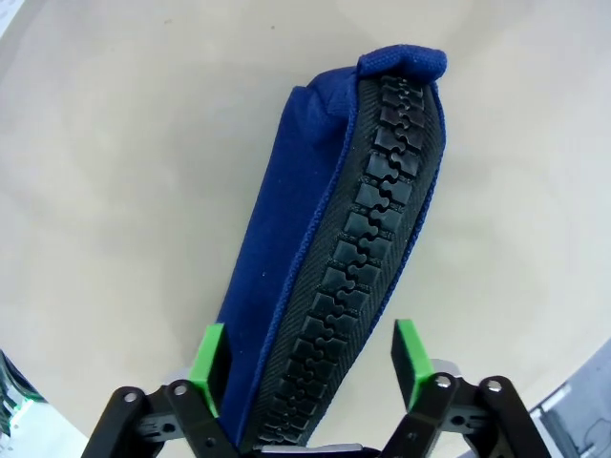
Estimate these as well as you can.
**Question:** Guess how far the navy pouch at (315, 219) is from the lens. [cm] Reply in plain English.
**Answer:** The depth of the navy pouch at (315, 219) is 9.6 cm.

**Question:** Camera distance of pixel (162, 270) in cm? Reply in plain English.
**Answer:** Pixel (162, 270) has a depth from the camera of 19.8 cm.

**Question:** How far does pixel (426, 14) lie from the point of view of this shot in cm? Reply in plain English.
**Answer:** The camera is separated from pixel (426, 14) by 14.9 cm.

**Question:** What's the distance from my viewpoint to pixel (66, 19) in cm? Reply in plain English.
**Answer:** The picture puts pixel (66, 19) at a depth of 15.3 cm.

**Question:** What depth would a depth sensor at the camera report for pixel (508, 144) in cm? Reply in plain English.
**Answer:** The range from the camera to pixel (508, 144) is 16.6 cm.

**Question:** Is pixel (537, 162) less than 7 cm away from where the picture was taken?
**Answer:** no

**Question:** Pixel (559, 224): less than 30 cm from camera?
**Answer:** yes

